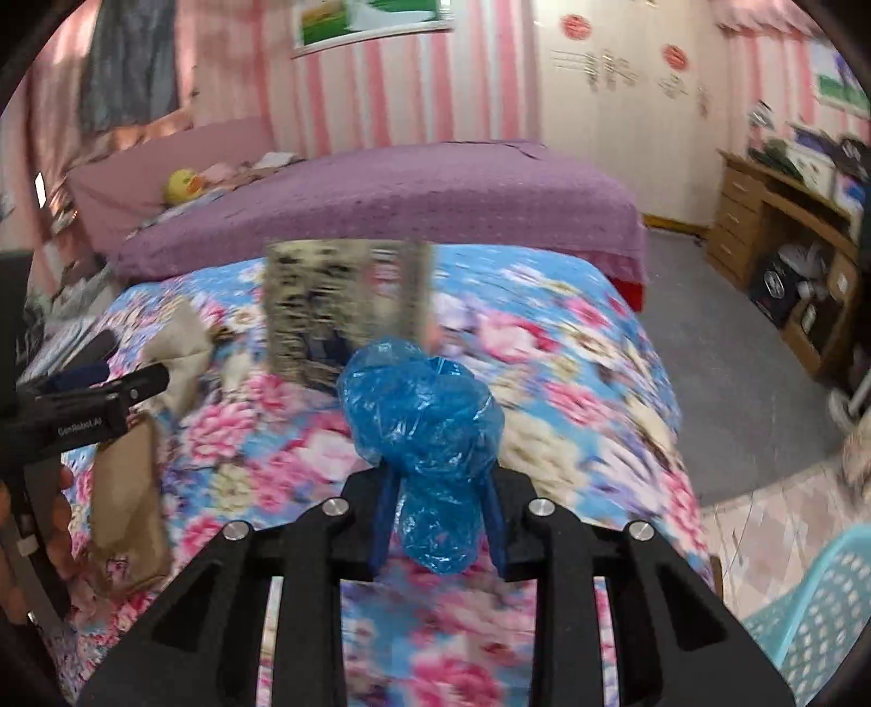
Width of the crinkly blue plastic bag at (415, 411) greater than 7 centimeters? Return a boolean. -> False
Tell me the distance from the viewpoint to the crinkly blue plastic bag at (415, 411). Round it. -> Approximately 10 centimeters.
